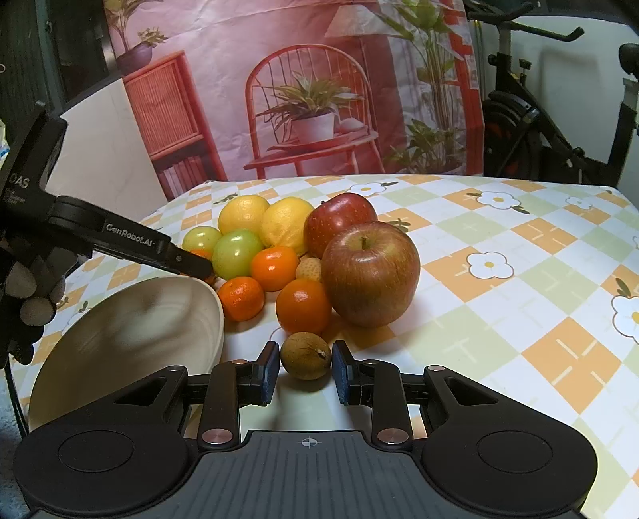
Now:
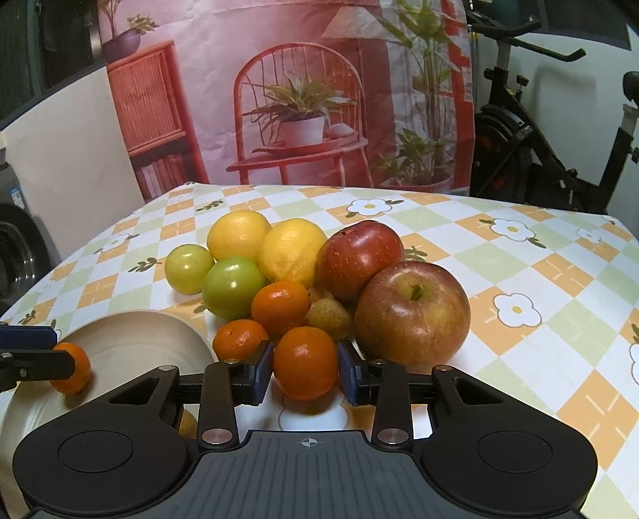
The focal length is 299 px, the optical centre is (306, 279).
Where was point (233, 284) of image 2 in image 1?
[236, 252]
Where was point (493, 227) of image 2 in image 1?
[478, 199]
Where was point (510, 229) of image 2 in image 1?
[496, 200]
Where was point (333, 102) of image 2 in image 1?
[341, 98]
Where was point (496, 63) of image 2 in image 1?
[499, 49]
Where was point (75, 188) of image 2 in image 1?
[101, 193]
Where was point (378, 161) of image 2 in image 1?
[390, 153]
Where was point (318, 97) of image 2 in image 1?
[326, 95]
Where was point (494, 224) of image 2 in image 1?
[480, 196]
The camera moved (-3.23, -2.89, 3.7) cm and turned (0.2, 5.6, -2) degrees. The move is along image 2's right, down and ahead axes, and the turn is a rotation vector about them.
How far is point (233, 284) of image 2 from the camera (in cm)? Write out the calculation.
Same point in image 1: (236, 252)
Lens distortion: small
With the camera's turn undone = (236, 252) rotated by (-0.2, -5.6, 2) degrees = (205, 249)
Shift in y = 249 - 284 = -35 px
Pixels from centre = 249 - 279 = -30 px
Depth = (focal length * move down - pixels from centre * move ahead) / shift = (299 * (-2.89) - (-30) * 3.7) / (-35) = (-864.11 - (-111)) / (-35) = -753.11 / (-35) = 21.5 cm
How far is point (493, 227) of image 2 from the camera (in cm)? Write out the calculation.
Same point in image 1: (478, 199)
Lens distortion: too large to triangulate
Depth ~ 28.2 cm
